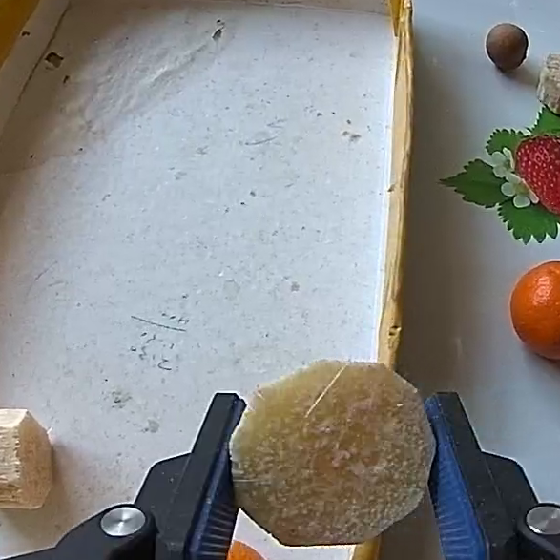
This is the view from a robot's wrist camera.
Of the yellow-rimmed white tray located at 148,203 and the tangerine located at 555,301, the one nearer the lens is the tangerine.
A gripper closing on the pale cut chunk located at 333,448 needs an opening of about 36 millimetres.
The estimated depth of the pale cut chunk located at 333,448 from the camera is 99 millimetres.
